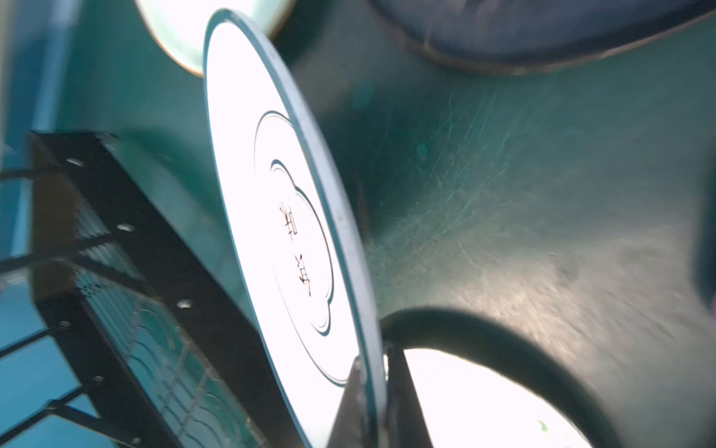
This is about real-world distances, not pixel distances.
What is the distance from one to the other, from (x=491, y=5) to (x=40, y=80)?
551 millimetres

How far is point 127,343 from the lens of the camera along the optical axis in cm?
48.5

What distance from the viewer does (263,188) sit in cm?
17.4

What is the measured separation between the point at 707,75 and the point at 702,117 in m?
0.02

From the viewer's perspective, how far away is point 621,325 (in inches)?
6.30

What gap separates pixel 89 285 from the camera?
1.621 ft

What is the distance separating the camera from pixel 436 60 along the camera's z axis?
16.7 centimetres

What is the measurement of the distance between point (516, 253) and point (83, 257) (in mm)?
344

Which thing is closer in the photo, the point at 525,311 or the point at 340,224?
the point at 340,224

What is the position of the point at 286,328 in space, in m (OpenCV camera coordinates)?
(-0.044, 0.061, 0.195)

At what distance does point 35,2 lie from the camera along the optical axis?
32.1 cm

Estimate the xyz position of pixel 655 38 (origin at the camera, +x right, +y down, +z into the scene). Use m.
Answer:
(0.129, -0.075, 0.119)

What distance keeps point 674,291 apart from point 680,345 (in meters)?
0.03

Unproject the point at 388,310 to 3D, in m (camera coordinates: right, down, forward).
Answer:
(0.024, 0.061, 0.234)

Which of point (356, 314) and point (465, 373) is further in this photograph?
point (465, 373)

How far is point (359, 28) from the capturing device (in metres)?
0.18

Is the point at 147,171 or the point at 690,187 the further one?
the point at 147,171

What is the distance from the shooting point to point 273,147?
0.14m

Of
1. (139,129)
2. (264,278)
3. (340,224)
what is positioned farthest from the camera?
(139,129)

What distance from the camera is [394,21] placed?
0.16m

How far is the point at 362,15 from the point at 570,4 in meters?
0.11

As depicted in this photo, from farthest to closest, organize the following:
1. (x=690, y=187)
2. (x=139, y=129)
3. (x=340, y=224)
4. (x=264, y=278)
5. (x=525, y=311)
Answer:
(x=139, y=129), (x=264, y=278), (x=525, y=311), (x=690, y=187), (x=340, y=224)

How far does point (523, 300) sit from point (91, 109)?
51.6cm
